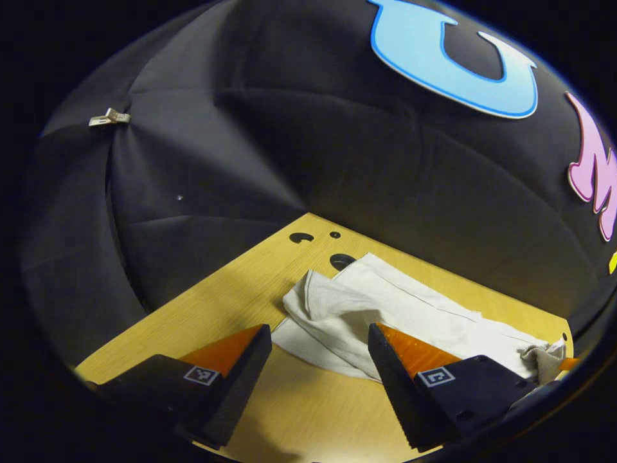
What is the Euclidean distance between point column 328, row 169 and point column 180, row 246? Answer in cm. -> About 41.4 centimetres
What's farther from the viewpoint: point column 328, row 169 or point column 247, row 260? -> Point column 328, row 169
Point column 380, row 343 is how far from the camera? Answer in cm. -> About 11.1 centimetres
